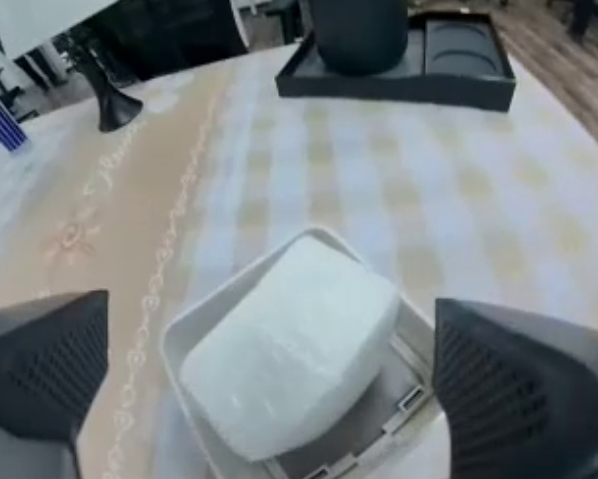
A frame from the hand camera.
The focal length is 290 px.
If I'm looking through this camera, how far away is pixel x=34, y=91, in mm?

Roughly 2820 mm

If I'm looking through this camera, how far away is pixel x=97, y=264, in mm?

Roughly 297 mm

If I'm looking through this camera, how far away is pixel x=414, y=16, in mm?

Roughly 394 mm

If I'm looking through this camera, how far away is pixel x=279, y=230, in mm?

Roughly 280 mm

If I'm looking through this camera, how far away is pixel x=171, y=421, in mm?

Roughly 208 mm

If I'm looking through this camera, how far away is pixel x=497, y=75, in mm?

Roughly 297 mm

